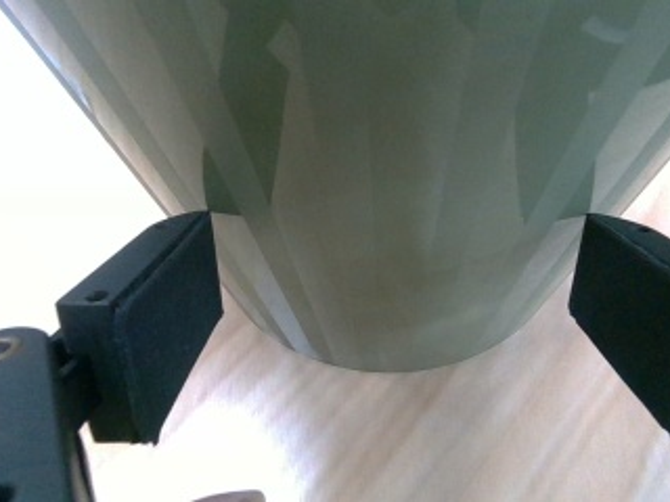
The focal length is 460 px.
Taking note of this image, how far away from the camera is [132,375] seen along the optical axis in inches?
2.81

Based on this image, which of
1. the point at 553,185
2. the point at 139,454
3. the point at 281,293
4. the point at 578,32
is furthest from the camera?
the point at 139,454

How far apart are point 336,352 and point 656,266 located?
0.108 metres

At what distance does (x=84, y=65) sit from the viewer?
9.0 centimetres

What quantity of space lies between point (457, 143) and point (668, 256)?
0.141ft

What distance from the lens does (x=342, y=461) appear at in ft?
0.508

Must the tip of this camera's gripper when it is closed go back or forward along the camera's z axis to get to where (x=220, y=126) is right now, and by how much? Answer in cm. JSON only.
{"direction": "back", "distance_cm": 2.1}

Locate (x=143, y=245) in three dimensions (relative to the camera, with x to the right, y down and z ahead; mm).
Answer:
(-35, -1, 87)

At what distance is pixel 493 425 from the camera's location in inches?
6.11

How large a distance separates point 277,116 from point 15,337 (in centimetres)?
5.3

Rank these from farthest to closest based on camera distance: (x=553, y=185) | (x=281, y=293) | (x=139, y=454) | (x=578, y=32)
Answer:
1. (x=139, y=454)
2. (x=281, y=293)
3. (x=553, y=185)
4. (x=578, y=32)

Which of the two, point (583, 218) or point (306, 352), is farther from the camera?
point (306, 352)

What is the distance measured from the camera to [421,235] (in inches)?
4.06

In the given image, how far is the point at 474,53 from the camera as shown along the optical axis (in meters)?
0.068

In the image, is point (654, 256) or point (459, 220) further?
point (459, 220)

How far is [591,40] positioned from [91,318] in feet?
0.281

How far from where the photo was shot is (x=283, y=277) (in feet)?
0.419

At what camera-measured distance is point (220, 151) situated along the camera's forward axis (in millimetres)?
92

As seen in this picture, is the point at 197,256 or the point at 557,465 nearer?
the point at 197,256

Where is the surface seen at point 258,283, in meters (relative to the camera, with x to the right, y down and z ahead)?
(-0.022, 0.010, 0.138)

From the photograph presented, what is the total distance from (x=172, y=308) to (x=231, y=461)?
0.097 meters

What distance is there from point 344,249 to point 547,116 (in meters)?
0.053

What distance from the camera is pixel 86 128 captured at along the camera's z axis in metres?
0.269

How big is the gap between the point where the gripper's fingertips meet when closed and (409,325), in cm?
4.4

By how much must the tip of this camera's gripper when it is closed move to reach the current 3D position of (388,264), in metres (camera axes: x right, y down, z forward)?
(0.000, 0.008, 0.006)

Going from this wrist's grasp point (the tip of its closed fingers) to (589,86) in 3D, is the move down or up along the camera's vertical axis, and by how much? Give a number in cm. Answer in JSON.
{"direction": "up", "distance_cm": 2.3}

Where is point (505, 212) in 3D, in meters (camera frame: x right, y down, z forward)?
(0.038, -0.009, 0.099)
